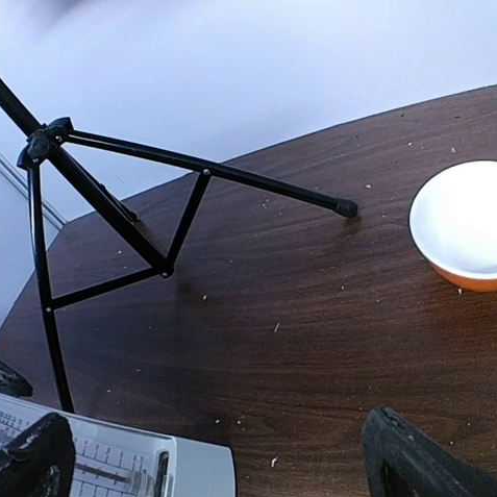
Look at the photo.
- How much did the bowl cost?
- The photo can't show what the bowl cost.
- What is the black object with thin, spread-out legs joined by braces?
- A tripod stand
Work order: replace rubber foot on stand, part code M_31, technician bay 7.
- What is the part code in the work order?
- M_31
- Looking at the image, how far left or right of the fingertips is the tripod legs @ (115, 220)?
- left: 109 mm
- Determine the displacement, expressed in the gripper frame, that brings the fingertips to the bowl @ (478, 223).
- right: 218 mm, then up: 12 mm, then forward: 160 mm
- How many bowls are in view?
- One
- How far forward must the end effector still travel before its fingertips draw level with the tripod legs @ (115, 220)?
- 300 mm
